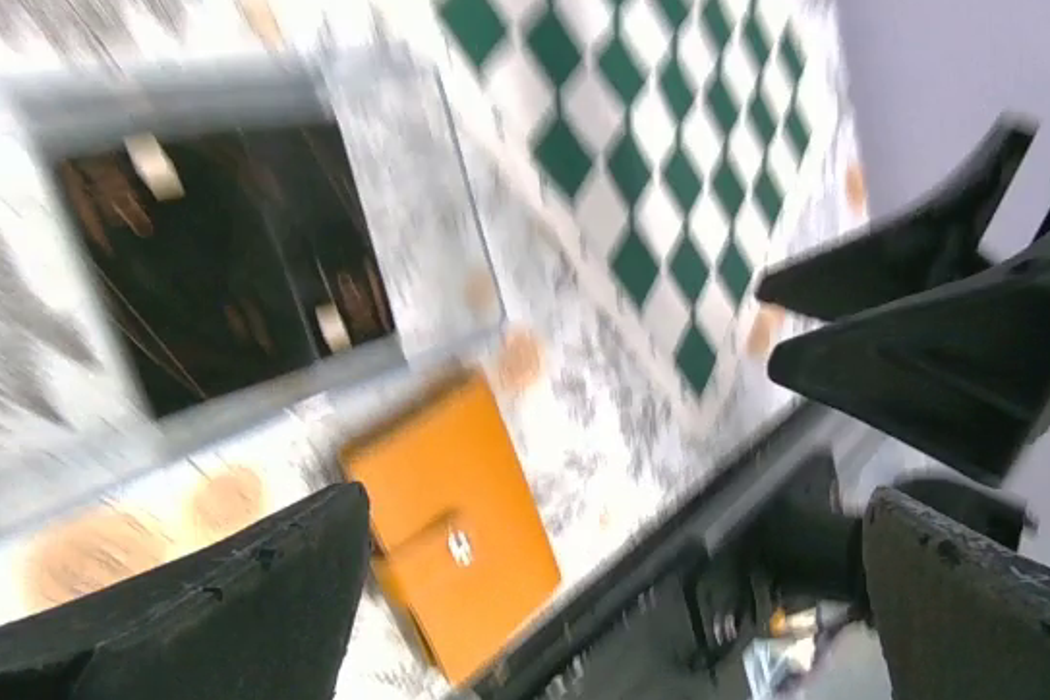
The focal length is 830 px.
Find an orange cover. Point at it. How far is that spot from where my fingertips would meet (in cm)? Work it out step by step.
Where the fingertips would meet: at (606, 504), depth ≈ 14.9 cm
Orange cover: at (463, 563), depth ≈ 32.8 cm
Ahead = object depth - fingertip depth = 32.8 - 14.9 = 17.9 cm
Right of the fingertips ≈ -5.9 cm
Down from the fingertips ≈ 4.6 cm
Straight-line distance = √(ahead² + right² + down²) = √(17.9² + (-5.9)² + 4.6²) = 19.4 cm
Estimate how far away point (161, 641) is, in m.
0.08
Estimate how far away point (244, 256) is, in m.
0.28
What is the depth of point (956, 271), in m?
0.33
